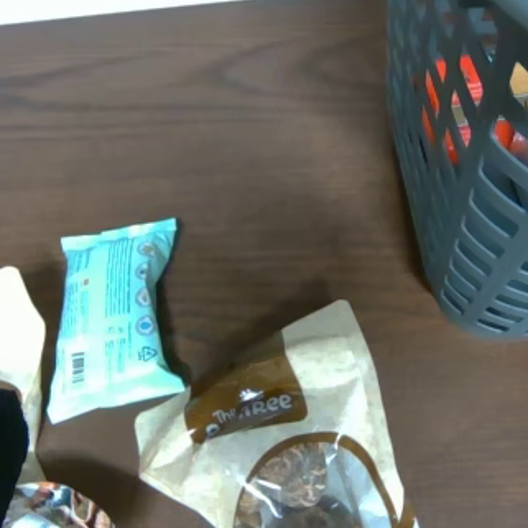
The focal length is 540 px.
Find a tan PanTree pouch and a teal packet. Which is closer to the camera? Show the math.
Tan PanTree pouch: pixel (264, 446), depth: about 28.5 cm
Teal packet: pixel (114, 372), depth: about 32.6 cm
Depths: 28.5 < 32.6
Closer to the camera: tan PanTree pouch
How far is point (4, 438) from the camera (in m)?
0.092
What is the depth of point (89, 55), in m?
0.510
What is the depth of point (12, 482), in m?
0.095
